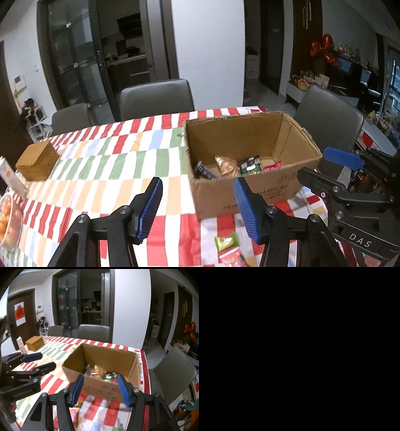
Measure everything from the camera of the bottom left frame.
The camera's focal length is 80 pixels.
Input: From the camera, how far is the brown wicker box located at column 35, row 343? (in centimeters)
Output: 54 cm
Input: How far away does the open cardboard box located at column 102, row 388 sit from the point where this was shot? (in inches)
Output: 8 in
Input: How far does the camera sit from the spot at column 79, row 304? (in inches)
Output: 51 in
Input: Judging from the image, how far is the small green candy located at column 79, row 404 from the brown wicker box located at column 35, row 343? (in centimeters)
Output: 69 cm
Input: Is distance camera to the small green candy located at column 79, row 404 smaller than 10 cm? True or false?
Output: false
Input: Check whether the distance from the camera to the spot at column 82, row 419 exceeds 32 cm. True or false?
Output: false
